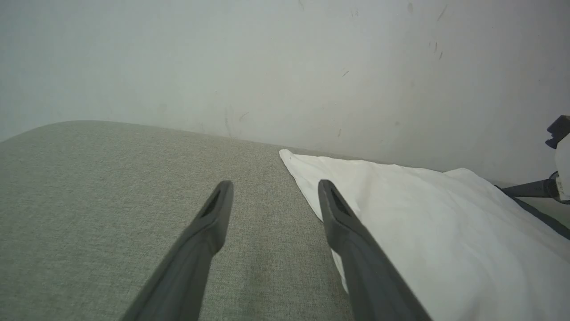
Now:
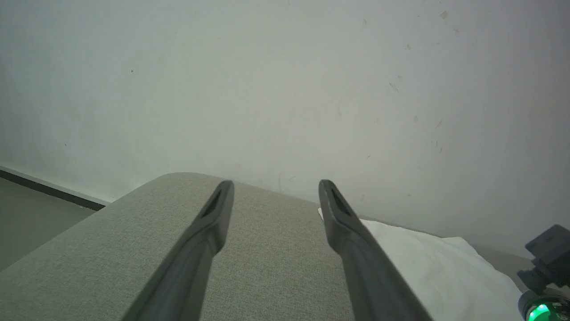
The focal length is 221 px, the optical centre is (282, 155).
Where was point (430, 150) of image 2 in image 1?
[428, 58]
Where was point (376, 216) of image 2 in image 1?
[357, 155]
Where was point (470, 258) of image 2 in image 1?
[490, 195]
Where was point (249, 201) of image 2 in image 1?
[162, 152]
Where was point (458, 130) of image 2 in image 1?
[465, 26]
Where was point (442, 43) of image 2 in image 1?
out of view
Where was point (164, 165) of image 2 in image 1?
[57, 118]
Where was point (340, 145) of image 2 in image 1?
[306, 59]
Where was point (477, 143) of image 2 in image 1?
[487, 45]
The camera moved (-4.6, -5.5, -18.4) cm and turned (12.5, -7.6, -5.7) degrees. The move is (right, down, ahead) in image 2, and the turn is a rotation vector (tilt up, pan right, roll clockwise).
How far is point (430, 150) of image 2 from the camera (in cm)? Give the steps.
In image 1: (428, 58)
Lens distortion: small
With the camera's turn undone = (428, 58) rotated by (-12.5, 7.6, 5.7) degrees = (470, 121)
Disparity in x = 470 - 430 = 40 px
Pixels from centre = 470 - 282 = 188 px
Depth = (focal length × move right - pixels from centre × move ahead) / disparity = (221 × (-4.6) - 188 × (-18.4)) / 40 = (-1016.6 - (-3459.2)) / 40 = 2442.6 / 40 = 61.1 cm
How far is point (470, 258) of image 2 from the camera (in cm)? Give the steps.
In image 1: (490, 195)
Lens distortion: too large to triangulate
Depth ≈ 43.8 cm
